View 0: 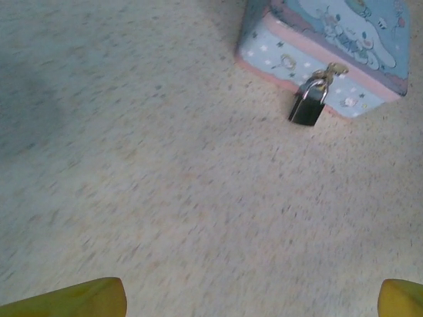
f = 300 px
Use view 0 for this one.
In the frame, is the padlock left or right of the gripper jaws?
right

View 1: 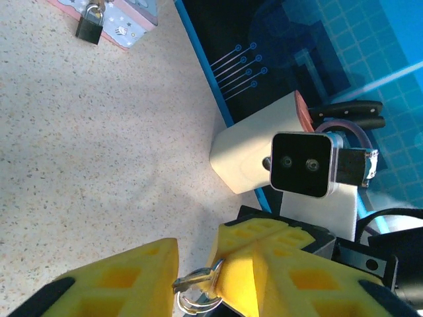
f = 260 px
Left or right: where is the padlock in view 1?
left

